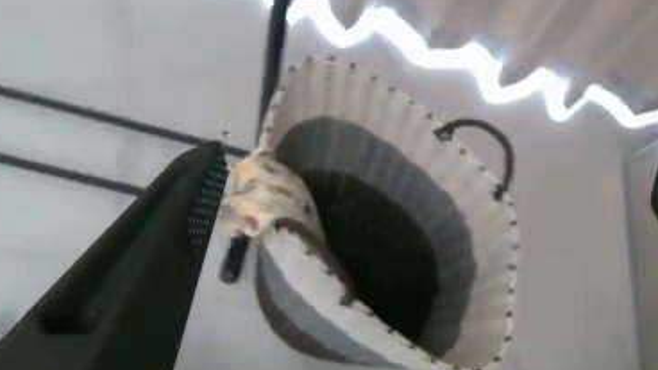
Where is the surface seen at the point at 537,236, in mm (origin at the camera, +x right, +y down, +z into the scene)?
(495, 123, 1327)

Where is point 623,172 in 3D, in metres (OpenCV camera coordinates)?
(0.774, -0.033, 1.440)

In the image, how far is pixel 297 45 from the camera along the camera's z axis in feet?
4.658

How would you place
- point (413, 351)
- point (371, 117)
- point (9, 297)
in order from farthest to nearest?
point (9, 297), point (371, 117), point (413, 351)

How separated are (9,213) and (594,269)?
125.1cm

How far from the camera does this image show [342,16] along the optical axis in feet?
4.619

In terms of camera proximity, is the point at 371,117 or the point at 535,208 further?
the point at 535,208

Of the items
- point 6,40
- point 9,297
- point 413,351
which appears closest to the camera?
point 413,351

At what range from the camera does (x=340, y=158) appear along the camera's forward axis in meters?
1.105

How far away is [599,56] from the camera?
1.302 meters

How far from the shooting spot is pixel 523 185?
4.502 ft

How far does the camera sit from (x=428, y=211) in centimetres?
105.5

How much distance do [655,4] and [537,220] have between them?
545mm

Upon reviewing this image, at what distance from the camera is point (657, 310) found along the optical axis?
1.240 metres

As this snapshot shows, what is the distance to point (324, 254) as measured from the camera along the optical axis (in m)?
0.757

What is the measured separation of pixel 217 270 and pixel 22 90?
1.815 ft

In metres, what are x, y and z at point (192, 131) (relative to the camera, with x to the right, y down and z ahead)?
(-0.289, -0.117, 1.288)

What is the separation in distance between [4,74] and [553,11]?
117.2cm

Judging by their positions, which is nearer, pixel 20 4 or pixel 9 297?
pixel 9 297

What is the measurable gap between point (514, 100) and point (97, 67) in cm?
98.9

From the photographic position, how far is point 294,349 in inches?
45.32

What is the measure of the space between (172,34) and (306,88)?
0.582m
